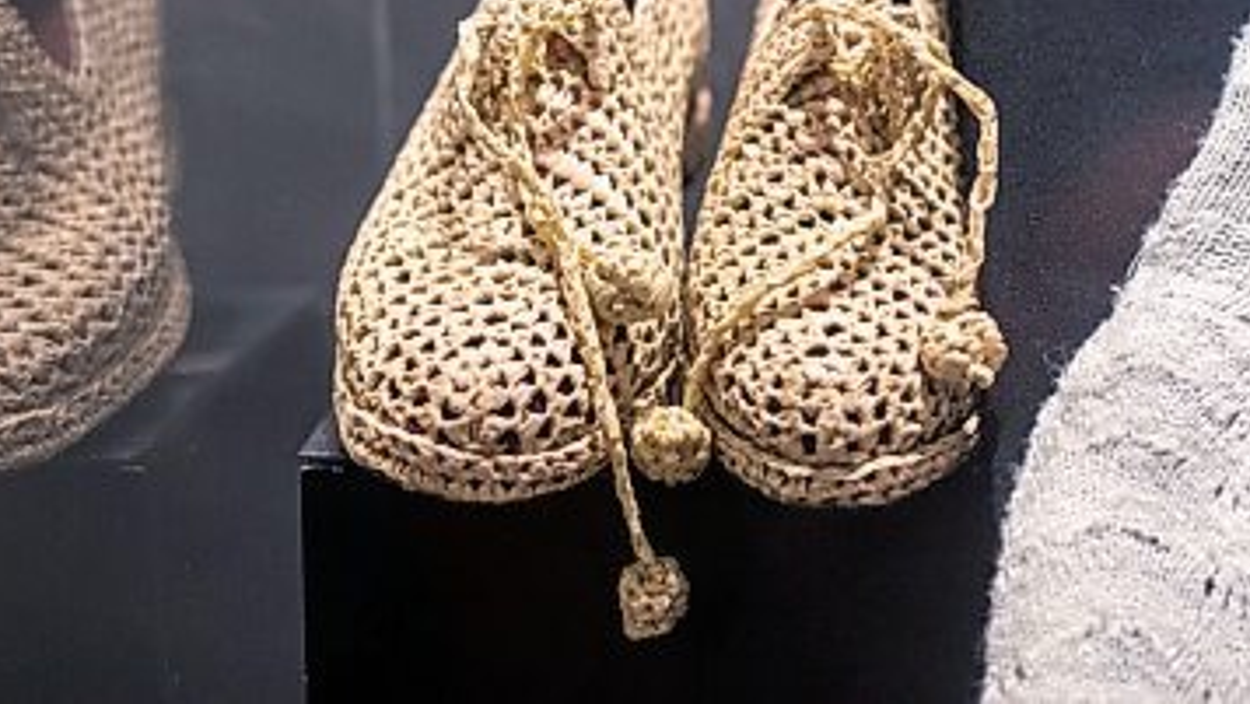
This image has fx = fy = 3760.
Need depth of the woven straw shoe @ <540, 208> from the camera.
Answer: 88.3cm
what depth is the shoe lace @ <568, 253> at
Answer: 87.1cm
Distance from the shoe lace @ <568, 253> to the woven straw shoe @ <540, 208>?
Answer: 1.8cm
